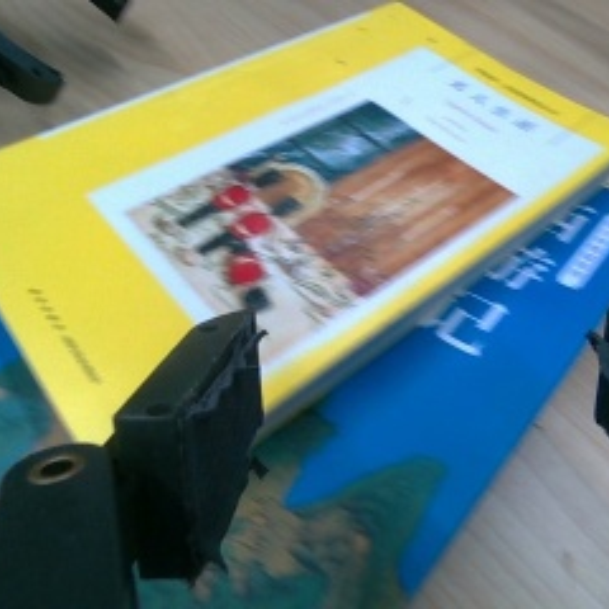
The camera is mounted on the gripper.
Query: real length of the yellow book? Tell me briefly.
Result: Looks like 8.7 inches.
